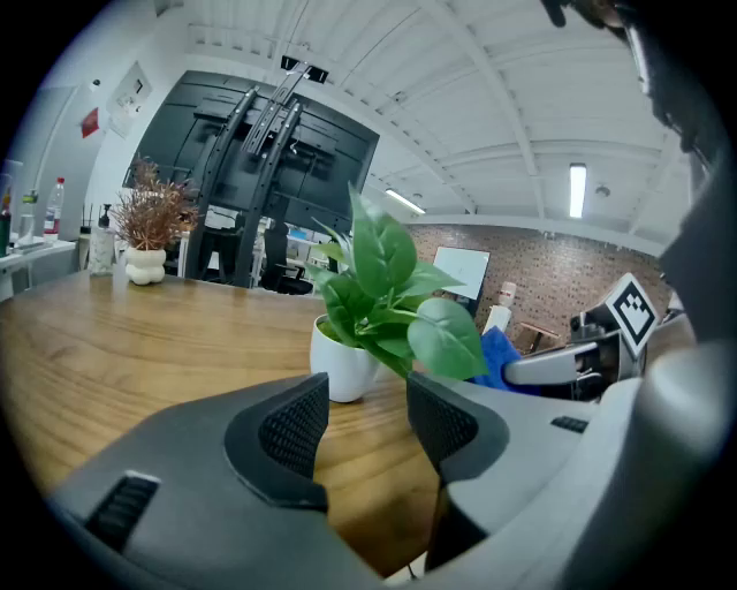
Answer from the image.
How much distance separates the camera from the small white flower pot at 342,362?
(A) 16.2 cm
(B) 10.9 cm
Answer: (A)
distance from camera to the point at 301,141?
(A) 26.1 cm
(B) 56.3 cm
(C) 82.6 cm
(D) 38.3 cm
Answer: (B)
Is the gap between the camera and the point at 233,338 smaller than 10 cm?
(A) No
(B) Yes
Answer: (A)
